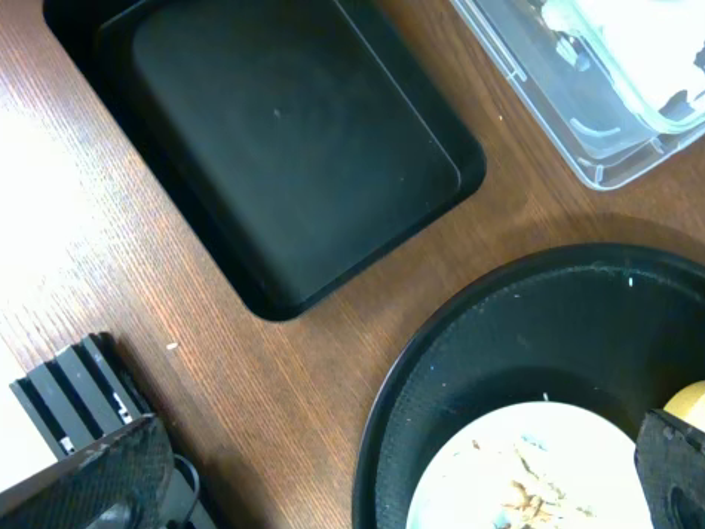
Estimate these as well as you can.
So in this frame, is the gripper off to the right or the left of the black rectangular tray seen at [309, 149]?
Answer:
right
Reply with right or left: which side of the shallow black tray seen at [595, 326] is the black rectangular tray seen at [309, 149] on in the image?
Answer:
left
